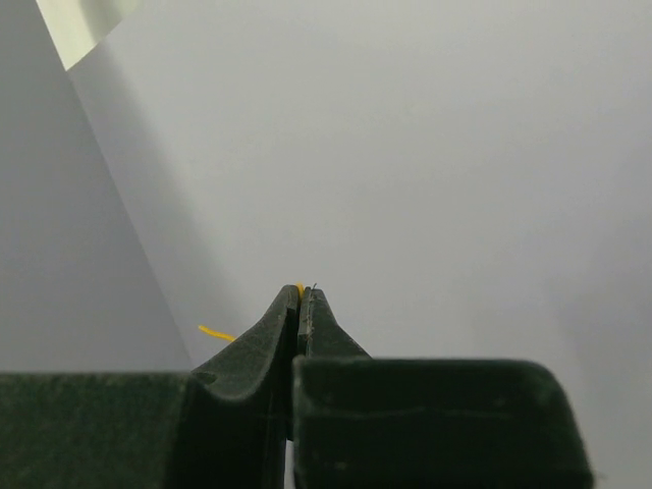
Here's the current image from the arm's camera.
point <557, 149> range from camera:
0.264 metres
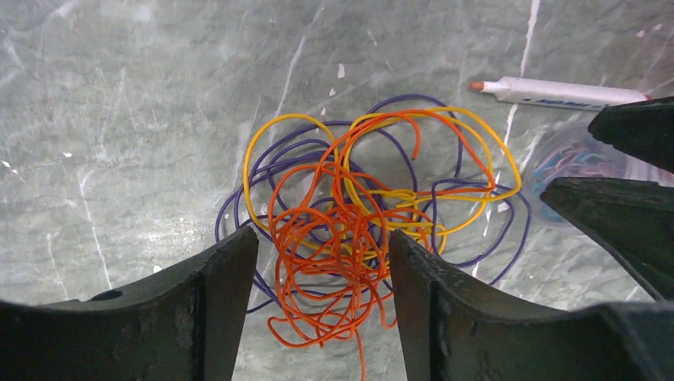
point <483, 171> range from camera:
0.194 metres
